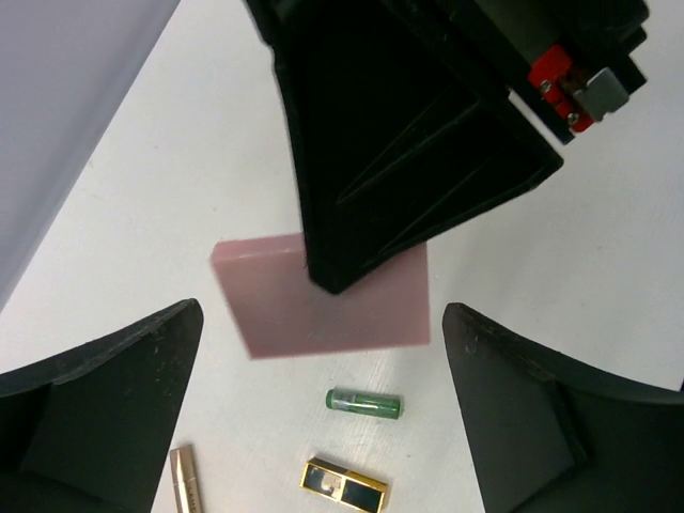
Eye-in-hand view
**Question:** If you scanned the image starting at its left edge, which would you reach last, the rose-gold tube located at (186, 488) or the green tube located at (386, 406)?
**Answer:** the green tube

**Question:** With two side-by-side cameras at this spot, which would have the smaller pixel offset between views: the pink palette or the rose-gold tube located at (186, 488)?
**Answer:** the rose-gold tube

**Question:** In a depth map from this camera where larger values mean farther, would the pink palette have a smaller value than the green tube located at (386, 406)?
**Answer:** yes

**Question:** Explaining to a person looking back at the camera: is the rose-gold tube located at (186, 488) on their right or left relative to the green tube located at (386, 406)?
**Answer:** right

